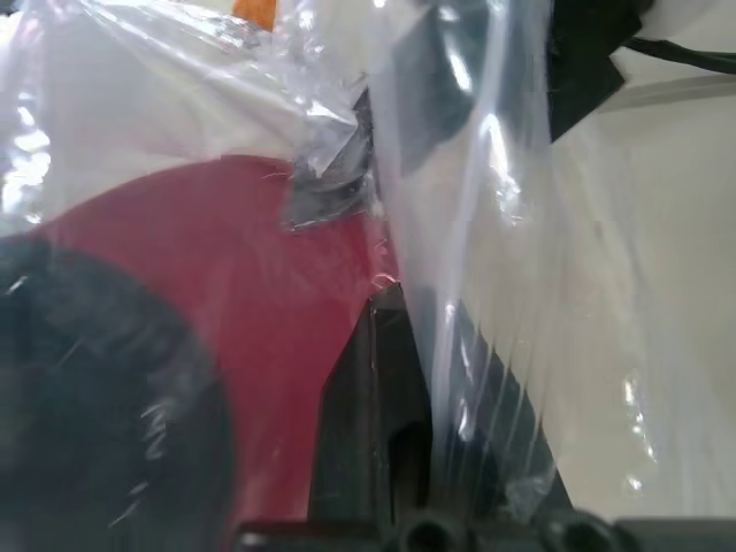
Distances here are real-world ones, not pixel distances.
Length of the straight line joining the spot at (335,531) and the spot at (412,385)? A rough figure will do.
2 cm
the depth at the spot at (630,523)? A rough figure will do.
5 cm
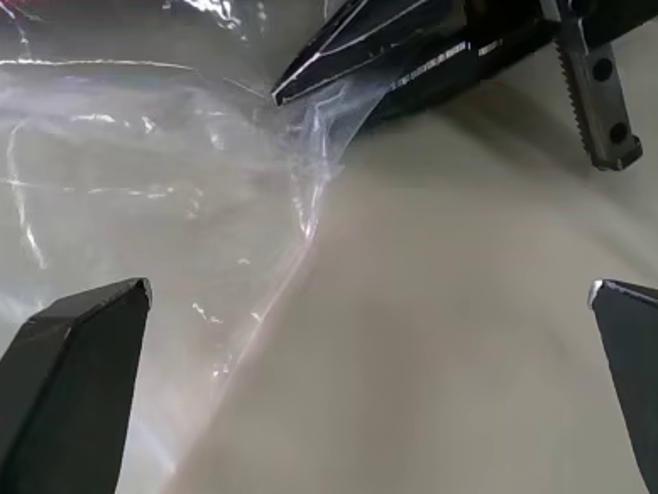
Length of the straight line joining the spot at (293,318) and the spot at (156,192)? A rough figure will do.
4 cm
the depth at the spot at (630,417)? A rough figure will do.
9 cm
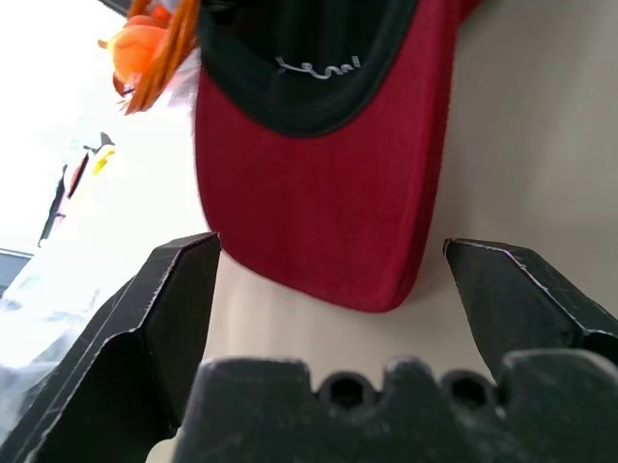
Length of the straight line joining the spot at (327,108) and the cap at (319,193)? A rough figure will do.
3 cm
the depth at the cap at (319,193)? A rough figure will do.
16 cm
